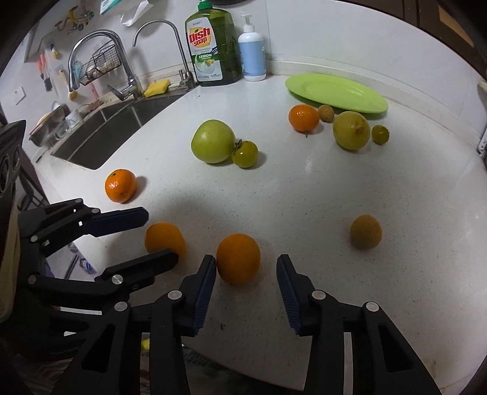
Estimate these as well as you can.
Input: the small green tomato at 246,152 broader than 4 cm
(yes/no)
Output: no
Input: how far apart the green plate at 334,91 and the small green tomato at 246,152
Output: roughly 30.7 cm
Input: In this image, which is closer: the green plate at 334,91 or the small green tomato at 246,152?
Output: the small green tomato
